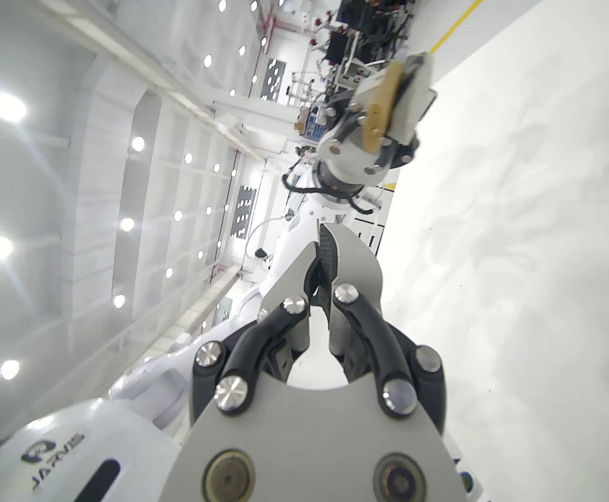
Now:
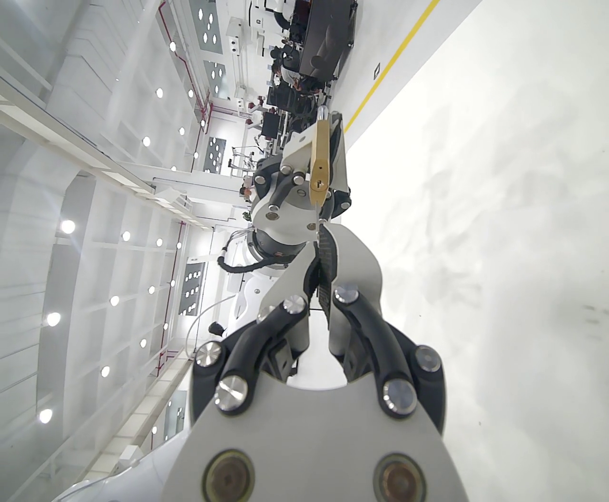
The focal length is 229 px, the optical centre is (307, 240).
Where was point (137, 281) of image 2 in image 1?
[197, 201]
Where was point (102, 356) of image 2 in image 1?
[167, 260]
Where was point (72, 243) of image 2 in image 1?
[142, 160]
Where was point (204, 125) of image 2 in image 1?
[265, 44]
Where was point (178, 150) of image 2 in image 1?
[237, 72]
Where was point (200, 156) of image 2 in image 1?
[258, 80]
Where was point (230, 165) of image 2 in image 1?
[288, 93]
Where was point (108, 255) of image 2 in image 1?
[172, 175]
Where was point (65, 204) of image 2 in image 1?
[135, 121]
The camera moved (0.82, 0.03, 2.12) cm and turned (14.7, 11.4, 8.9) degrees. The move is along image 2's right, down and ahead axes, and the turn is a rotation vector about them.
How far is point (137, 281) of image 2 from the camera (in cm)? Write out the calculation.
Match in image 1: (197, 201)
Lens distortion: too large to triangulate
Depth by eye ≈ 485.7 cm
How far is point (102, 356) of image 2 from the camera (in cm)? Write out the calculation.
Match in image 1: (167, 260)
Lens distortion: too large to triangulate
Depth by eye ≈ 392.4 cm
